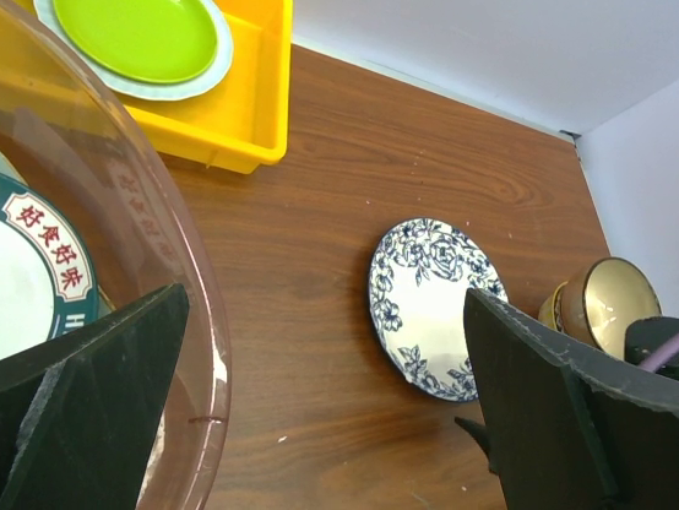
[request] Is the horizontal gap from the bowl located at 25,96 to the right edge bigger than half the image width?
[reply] yes
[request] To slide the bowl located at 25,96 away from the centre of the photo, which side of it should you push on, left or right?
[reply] right
